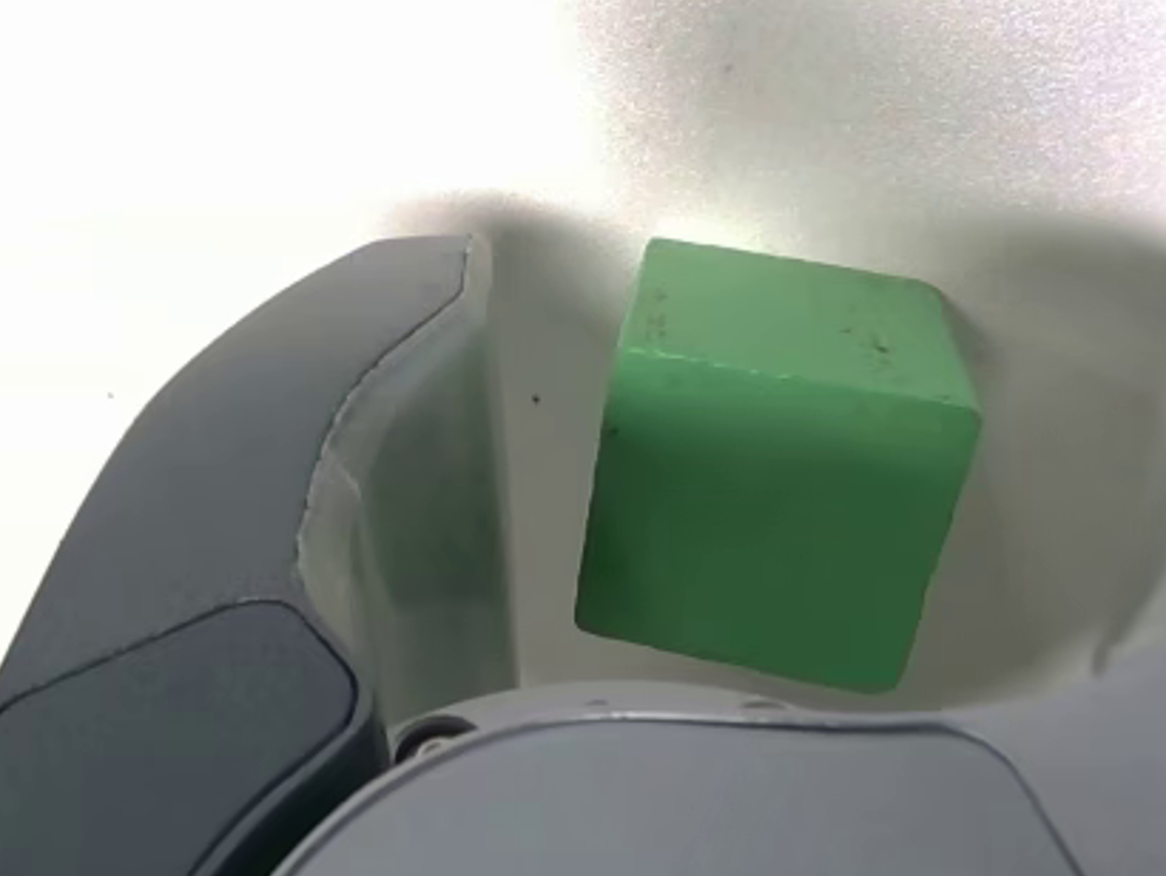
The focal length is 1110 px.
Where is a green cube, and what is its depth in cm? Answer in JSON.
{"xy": [772, 476], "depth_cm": 12.4}
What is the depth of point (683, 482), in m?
0.126
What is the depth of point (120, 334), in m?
0.185
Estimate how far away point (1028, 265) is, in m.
0.146
